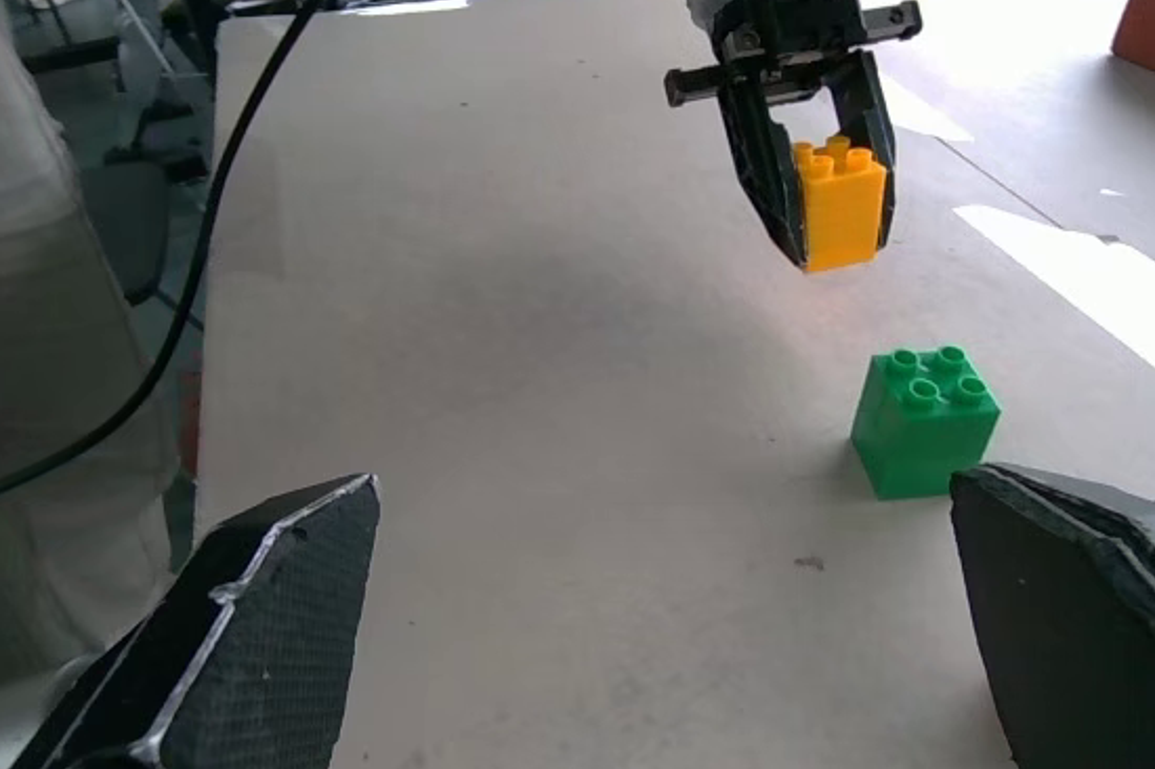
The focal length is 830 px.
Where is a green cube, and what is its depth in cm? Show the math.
Pixel: (929, 414)
Endpoints: (852, 426), (995, 419)
Size in pixels = √((995 − 852)² + (426 − 419)²) = 143 px
True size ≈ 4.6 cm
Distance = focal length × true size / size in pixels = 830 × 4.6 / 143 = 26.7 cm
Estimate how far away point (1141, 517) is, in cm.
7.2
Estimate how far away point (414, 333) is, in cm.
33.8
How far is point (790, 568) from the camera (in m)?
0.247
